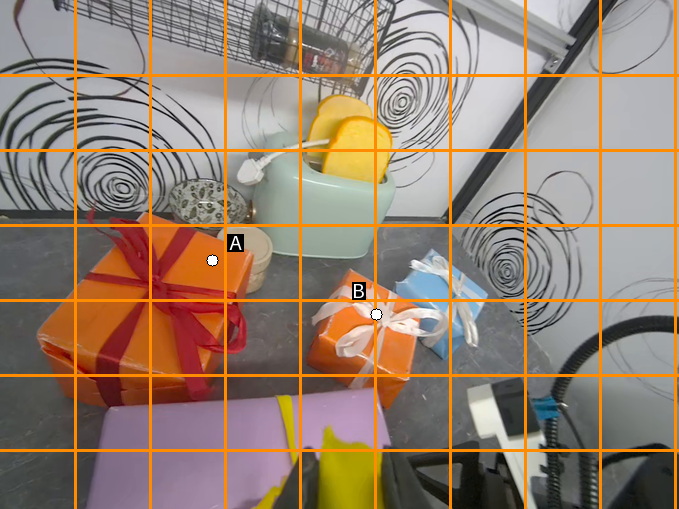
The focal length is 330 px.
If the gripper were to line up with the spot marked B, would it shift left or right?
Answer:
right
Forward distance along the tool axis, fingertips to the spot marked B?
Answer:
33.1 cm
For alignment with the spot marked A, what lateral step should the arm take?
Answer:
left 16.3 cm
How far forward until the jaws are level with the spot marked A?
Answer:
29.9 cm
